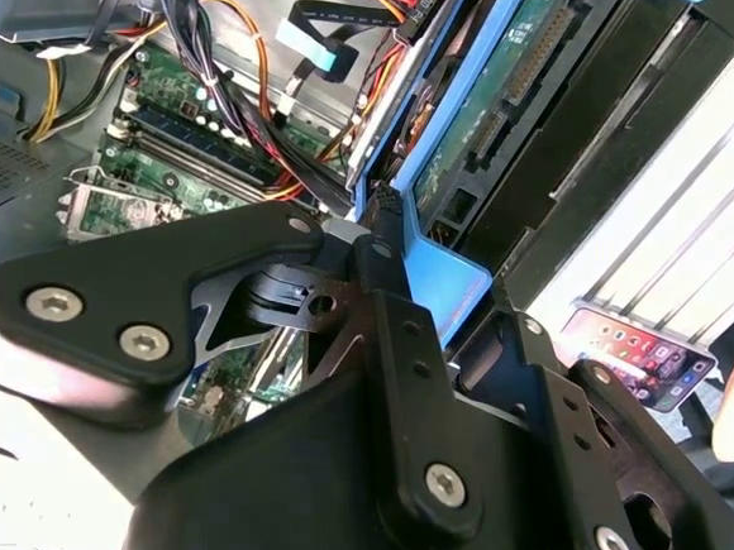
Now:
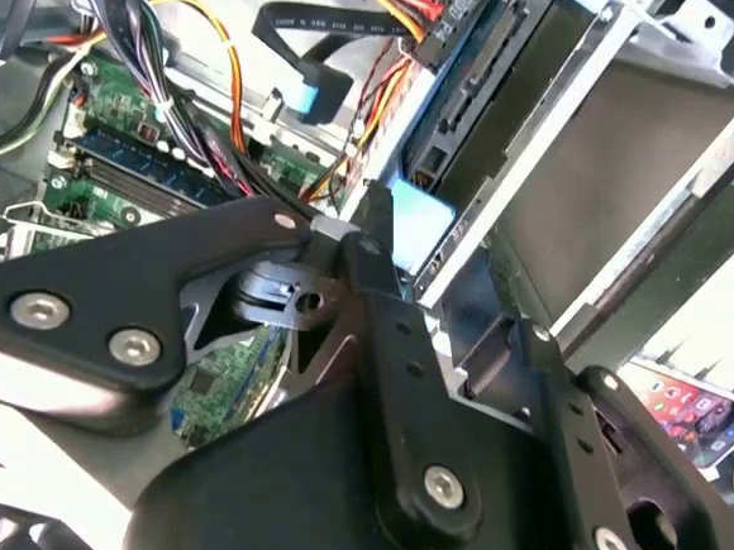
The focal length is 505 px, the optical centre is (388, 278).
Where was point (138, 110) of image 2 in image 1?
[180, 91]
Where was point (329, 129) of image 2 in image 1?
[337, 107]
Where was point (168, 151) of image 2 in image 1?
[205, 124]
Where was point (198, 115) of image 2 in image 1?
[235, 91]
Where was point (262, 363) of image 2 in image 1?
hidden
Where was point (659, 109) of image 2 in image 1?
hidden
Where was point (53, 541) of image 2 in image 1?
hidden
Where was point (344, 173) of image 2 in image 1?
[350, 142]
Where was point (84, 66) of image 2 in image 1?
[138, 54]
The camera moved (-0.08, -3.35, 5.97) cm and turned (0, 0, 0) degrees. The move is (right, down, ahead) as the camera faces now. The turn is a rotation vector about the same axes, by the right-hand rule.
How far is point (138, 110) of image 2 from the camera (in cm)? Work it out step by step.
In image 1: (180, 91)
Lens distortion: small
Corrected for the turn = (180, 91) rotated by (0, 0, 0) degrees = (180, 91)
Parallax in x = 180 − 138 = 42 px
Pixels from centre = 180 − 388 = -208 px
Depth = (focal length × move right − pixels from centre × move ahead) ÷ parallax = (505 × (-0.08) − (-208) × 5.97) ÷ 42 = (-40.4 − (-1241.76)) ÷ 42 = 1201.36 ÷ 42 = 28.6 cm
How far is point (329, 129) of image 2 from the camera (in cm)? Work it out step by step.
In image 1: (337, 107)
Lens distortion: small
Corrected for the turn = (337, 107) rotated by (0, 0, 0) degrees = (337, 107)
Parallax in y = 107 − 129 = -22 px
Pixels from centre = 107 − 278 = -171 px
Depth = (focal length × move down − pixels from centre × move ahead) ÷ parallax = (505 × (-3.35) − (-171) × 5.97) ÷ (-22) = (-1691.75 − (-1020.87)) ÷ (-22) = -670.88 ÷ (-22) = 30.5 cm
